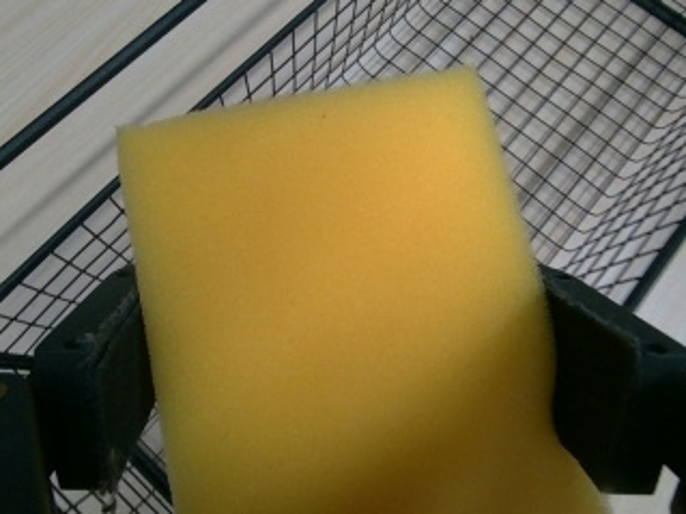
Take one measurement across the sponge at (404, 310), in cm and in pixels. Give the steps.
Physical size ~ 6.9 cm
Edges: (148, 353), (543, 288)
Apparent size = sqrt((543 - 148)**2 + (353 - 288)**2) = 400 px
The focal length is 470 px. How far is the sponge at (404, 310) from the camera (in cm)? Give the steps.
Depth = focal length * physical size / apparent size = 470 * 6.9 / 400 = 8.1 cm
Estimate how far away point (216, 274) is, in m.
0.077
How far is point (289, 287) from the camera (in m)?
0.077
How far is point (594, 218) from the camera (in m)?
0.233
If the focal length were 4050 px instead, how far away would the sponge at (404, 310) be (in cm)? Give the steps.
Depth = focal length * physical size / apparent size = 4050 * 6.9 / 400 = 69.9 cm
